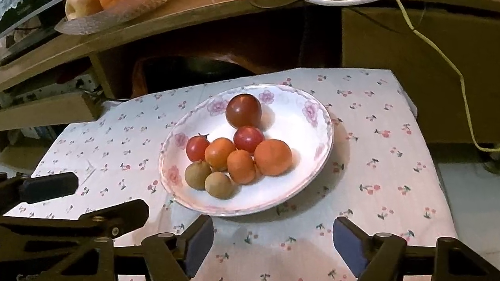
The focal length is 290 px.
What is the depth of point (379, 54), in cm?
38.0
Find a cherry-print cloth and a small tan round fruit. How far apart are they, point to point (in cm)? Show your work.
Cherry-print cloth: at (378, 178), depth ≈ 26.4 cm
Small tan round fruit: at (218, 185), depth ≈ 26.5 cm
Difference across the image ≈ 15.0 cm
Depth difference = 26.5 - 26.4 = 0.1 cm
Total distance = √(difference across the image² + depth difference²) = √(15.0² + 0.1²) = 15.0 cm
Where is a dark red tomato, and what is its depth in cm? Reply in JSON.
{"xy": [247, 137], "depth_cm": 28.9}
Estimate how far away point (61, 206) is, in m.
0.31
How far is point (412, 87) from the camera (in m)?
0.40
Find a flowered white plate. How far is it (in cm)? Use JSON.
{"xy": [295, 118], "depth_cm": 32.6}
